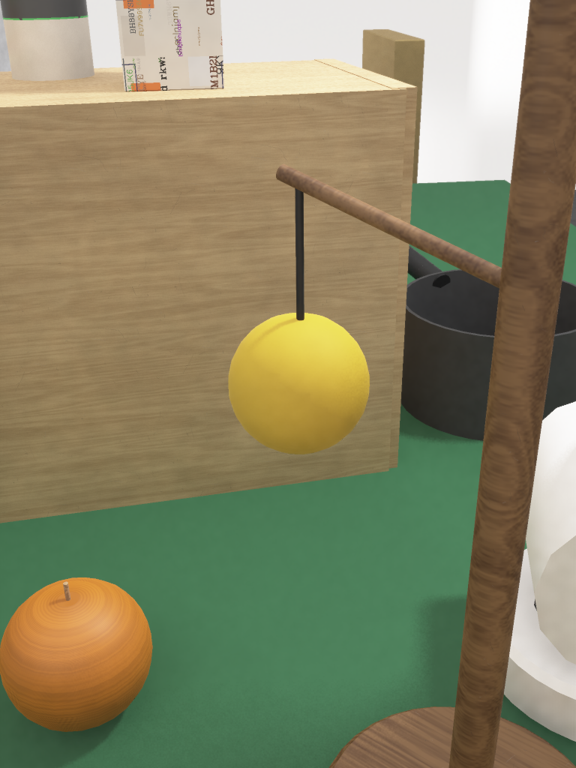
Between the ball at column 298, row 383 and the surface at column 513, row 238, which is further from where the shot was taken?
ball at column 298, row 383
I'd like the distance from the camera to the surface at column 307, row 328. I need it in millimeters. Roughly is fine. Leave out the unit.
311
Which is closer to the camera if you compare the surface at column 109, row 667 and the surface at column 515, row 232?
surface at column 515, row 232
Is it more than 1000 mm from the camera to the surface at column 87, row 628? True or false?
false
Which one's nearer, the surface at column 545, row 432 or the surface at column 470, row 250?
surface at column 545, row 432
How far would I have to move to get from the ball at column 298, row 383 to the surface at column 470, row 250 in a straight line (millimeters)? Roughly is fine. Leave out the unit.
908
